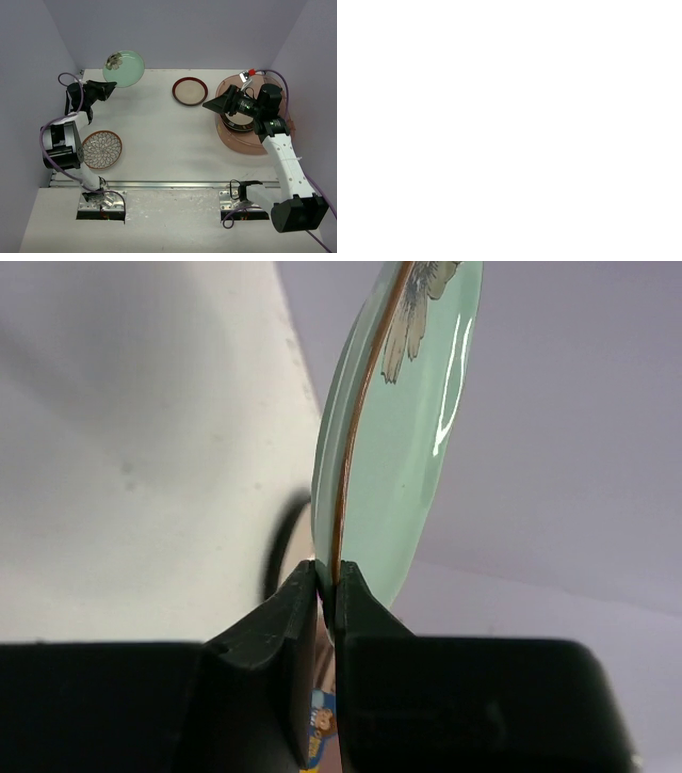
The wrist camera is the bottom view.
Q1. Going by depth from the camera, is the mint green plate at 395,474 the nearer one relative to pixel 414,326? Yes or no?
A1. no

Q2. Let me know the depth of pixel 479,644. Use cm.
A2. 3.4 cm.

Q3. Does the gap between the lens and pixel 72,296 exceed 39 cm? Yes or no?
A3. no

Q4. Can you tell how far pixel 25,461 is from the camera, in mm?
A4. I'd say 186 mm.

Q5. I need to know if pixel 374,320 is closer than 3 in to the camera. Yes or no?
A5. no

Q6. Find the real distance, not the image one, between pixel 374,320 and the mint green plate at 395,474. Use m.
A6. Estimated: 0.068 m.

